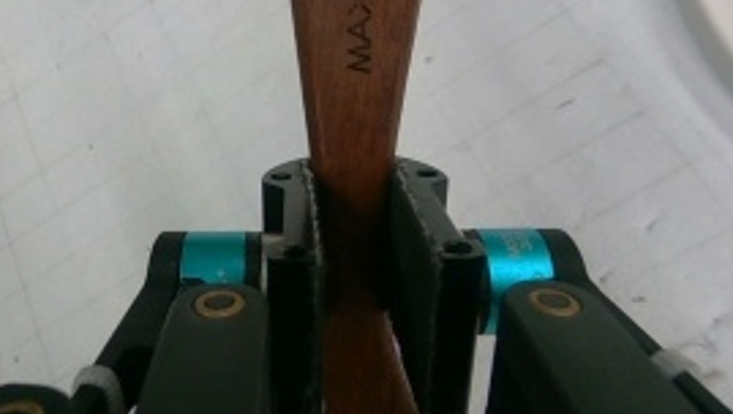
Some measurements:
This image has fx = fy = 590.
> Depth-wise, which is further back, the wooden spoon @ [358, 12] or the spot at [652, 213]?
The spot at [652, 213]
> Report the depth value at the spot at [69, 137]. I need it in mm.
217 mm
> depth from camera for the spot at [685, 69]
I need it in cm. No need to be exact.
18 cm
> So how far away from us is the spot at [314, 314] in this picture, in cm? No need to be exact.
7 cm
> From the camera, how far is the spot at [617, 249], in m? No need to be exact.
0.18 m
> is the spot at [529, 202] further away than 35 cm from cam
Nope
